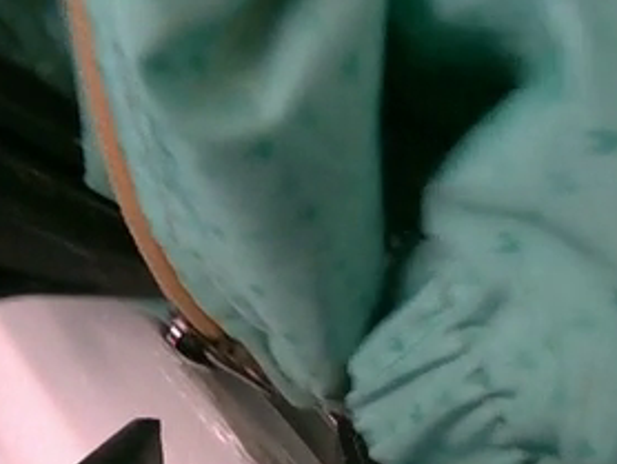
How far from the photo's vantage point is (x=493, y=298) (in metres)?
0.098

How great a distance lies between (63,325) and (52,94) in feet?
0.307

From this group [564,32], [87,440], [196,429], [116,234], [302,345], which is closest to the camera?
[564,32]

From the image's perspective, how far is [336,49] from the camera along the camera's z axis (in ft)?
0.290

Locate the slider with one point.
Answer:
(196, 338)

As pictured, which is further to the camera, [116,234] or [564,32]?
[116,234]

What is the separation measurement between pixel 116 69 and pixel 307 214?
0.085ft

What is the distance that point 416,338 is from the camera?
0.103m

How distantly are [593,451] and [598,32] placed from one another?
0.141 ft

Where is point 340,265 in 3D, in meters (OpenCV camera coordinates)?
(0.004, 0.004, 0.103)

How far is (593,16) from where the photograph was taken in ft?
0.270

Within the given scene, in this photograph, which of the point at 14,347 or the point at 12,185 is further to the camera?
the point at 14,347

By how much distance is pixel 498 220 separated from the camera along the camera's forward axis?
9.6cm

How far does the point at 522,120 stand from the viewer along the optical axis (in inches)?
3.58

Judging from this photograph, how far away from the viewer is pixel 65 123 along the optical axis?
0.130 m

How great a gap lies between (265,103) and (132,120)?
18 mm

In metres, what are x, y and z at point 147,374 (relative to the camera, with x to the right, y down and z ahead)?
(-0.035, 0.031, 0.186)

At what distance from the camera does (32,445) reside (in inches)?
9.47
